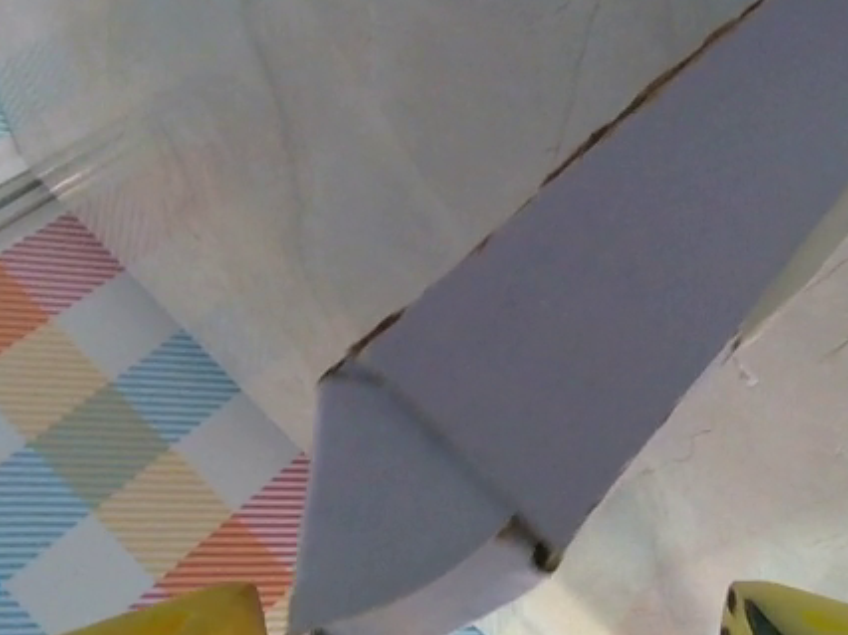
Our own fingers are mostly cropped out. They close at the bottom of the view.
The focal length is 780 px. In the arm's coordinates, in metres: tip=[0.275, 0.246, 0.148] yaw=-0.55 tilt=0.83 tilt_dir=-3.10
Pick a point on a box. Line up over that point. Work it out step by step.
Box: at (667, 265)
Spot straight below the gripper: (511, 599)
Gap right in the image ~ -0.010 m, ignoring height (the point only appears right of the landing spot because of the viewpoint)
Gap up in the image ~ 0.020 m
Image right, in the arm's axes = (cos(yaw), sin(yaw)) = (cos(-0.55), sin(-0.55)) = (0.853, -0.523)
Image up, in the arm's axes = (-sin(yaw), cos(yaw)) = (0.523, 0.853)
Move = gap right * image right + gap up * image up = -0.010 * (0.853, -0.523) + 0.020 * (0.523, 0.853) = (0.002, 0.022) m
New position = tip + move = (0.275, 0.246) + (0.002, 0.022) = (0.277, 0.268) m
Length of the move = sqrt(0.002**2 + 0.022**2) = 0.022 m
Lined up to begin with (within 0.02 m)? 0.022 >= 0.02, so no
